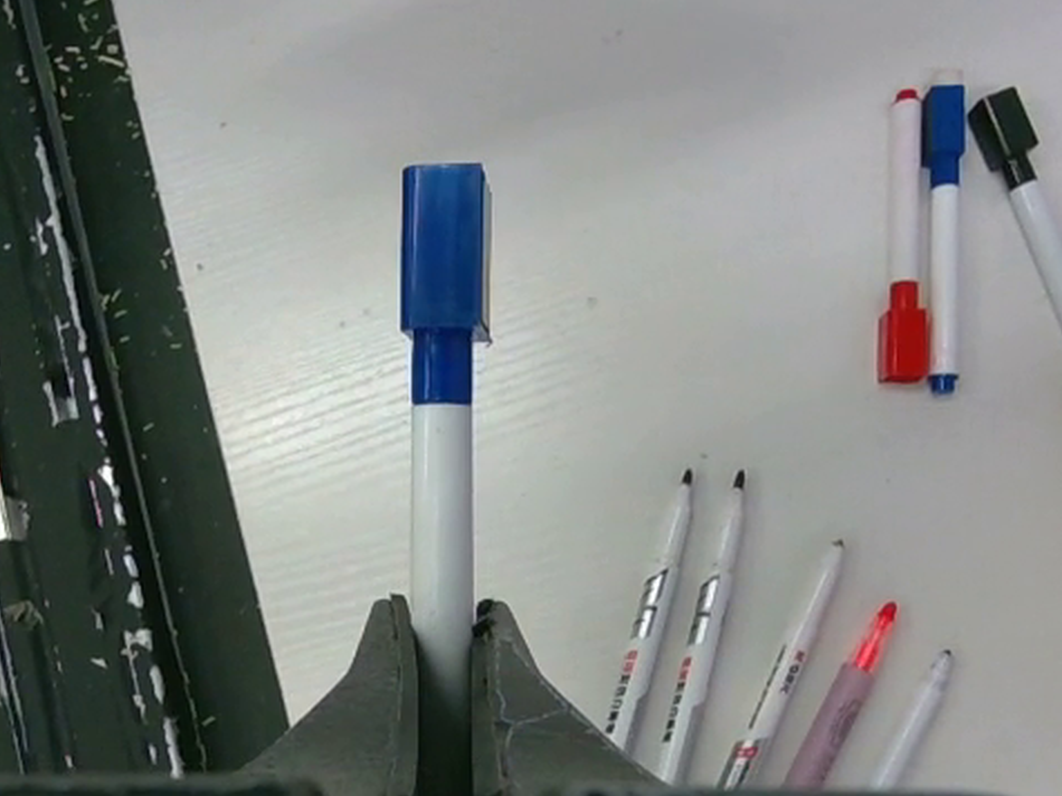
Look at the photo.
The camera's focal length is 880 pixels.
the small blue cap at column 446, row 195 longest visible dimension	0.023 meters
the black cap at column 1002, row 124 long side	0.032 meters
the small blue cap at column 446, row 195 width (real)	0.012 meters
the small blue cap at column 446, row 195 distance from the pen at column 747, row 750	0.230 meters
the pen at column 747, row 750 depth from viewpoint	0.290 meters
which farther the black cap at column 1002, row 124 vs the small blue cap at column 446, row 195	the black cap
